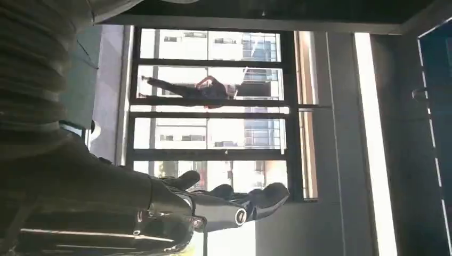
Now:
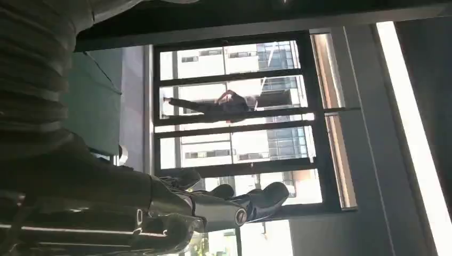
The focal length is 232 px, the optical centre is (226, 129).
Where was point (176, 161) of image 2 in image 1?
[150, 142]
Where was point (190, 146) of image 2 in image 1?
[166, 129]
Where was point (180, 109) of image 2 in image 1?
[158, 89]
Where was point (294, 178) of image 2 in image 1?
[265, 168]
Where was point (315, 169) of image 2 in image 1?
[284, 161]
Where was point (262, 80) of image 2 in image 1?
[244, 69]
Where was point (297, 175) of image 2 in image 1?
[268, 165]
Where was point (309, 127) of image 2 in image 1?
[284, 121]
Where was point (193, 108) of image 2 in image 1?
[172, 90]
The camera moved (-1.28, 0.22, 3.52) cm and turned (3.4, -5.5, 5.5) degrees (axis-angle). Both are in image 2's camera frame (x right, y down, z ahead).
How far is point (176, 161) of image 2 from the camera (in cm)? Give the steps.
Match in image 1: (150, 142)
Lens distortion: small
With the camera's turn undone = (150, 142) rotated by (-3.4, 5.5, -5.5) degrees = (176, 161)
Disparity in x = 176 - 176 = 0 px, too small to triangulate
Depth by eye ≈ 235.2 cm
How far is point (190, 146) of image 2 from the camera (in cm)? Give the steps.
Match in image 1: (166, 129)
Lens distortion: small
With the camera's turn undone = (166, 129) rotated by (-3.4, 5.5, -5.5) degrees = (190, 147)
Disparity in y = 147 - 146 = 1 px, too small to triangulate
Depth by eye ≈ 237.7 cm
